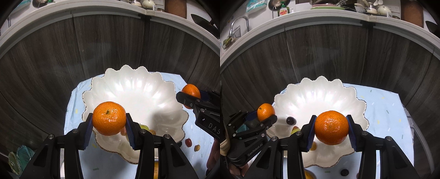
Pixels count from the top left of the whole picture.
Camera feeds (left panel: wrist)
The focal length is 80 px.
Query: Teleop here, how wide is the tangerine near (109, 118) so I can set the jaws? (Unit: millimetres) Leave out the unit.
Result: 41
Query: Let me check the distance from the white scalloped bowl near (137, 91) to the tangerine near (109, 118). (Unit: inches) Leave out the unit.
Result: 8.5
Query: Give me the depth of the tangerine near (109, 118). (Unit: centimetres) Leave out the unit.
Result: 9.2
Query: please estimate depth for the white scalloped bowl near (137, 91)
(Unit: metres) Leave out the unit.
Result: 0.280
